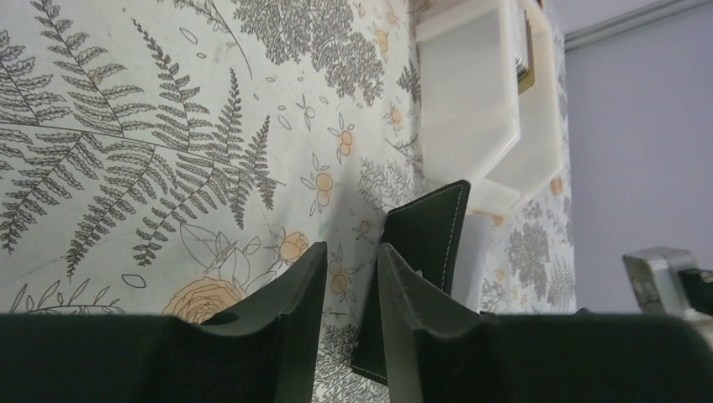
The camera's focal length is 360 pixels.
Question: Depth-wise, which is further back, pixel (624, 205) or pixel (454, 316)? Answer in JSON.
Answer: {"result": "pixel (624, 205)"}

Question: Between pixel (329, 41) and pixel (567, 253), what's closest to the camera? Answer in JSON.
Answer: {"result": "pixel (329, 41)"}

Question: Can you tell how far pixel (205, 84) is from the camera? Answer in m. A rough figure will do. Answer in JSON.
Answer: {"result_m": 0.17}

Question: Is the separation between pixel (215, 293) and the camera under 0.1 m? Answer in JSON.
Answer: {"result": false}

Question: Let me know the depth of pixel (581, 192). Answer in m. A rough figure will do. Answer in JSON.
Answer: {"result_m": 0.68}

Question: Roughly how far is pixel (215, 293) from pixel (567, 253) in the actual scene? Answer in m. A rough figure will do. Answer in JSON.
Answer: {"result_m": 0.60}

